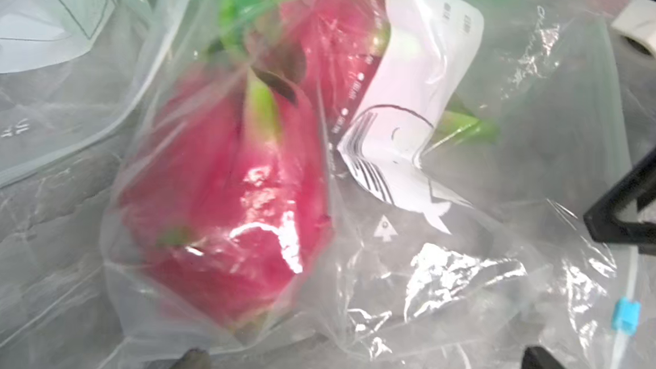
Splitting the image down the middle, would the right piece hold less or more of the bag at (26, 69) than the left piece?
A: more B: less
B
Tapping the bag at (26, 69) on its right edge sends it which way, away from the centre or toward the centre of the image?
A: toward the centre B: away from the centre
B
